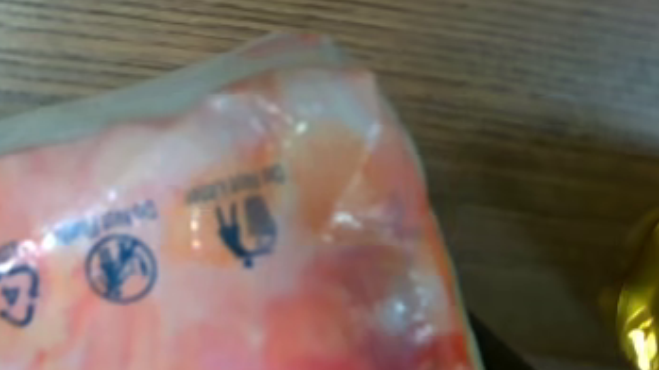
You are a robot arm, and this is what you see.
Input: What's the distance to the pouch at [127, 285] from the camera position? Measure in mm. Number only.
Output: 55
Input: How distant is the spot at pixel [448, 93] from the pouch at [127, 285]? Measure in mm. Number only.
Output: 121
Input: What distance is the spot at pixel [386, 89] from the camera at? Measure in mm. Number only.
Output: 158
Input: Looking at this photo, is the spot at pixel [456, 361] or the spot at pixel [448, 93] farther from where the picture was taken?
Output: spot at pixel [448, 93]
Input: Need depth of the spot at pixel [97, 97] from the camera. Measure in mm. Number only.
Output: 145
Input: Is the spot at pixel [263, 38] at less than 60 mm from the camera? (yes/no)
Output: no
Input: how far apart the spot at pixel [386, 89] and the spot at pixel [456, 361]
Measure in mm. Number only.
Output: 102
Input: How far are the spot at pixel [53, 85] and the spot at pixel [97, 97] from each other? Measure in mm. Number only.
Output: 11
